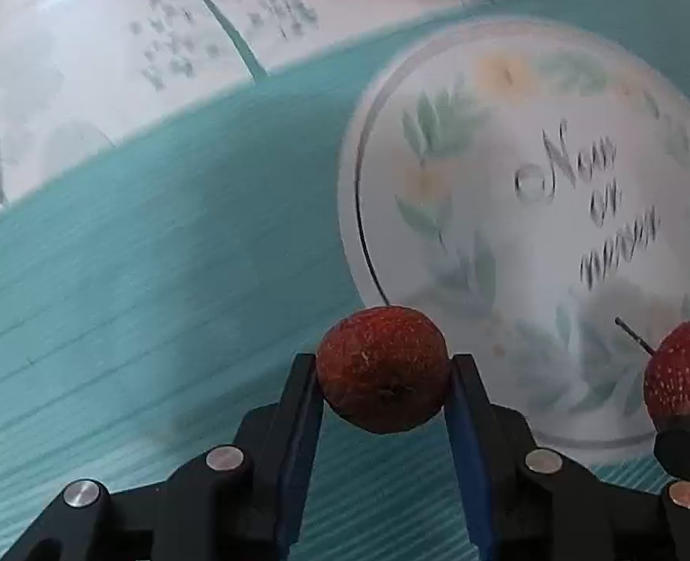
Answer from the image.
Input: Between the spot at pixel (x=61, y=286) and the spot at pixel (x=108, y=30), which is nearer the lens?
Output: The spot at pixel (x=61, y=286).
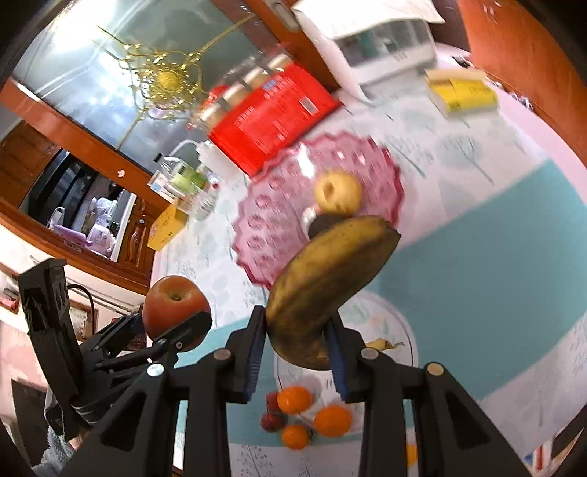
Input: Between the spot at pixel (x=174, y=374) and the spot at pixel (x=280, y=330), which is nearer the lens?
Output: The spot at pixel (x=174, y=374).
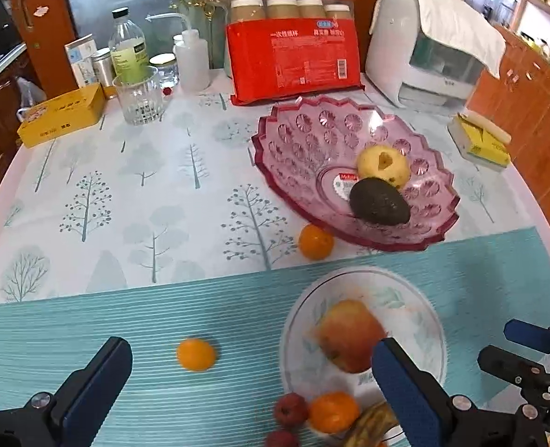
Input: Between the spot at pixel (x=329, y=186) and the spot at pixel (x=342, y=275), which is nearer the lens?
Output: The spot at pixel (x=342, y=275).
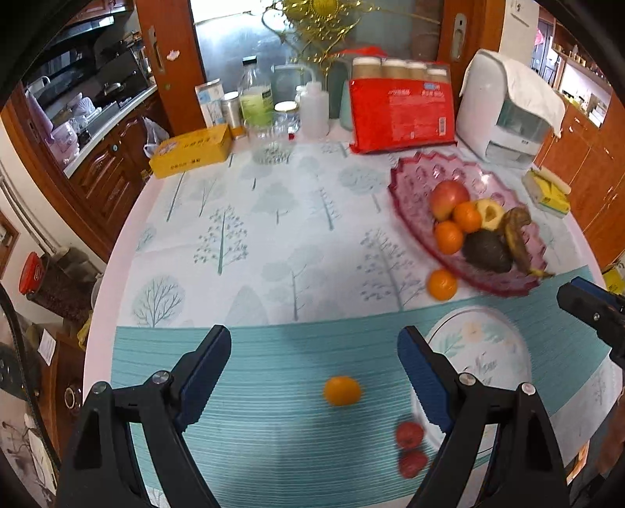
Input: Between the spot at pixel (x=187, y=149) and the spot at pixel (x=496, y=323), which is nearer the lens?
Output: The spot at pixel (x=496, y=323).
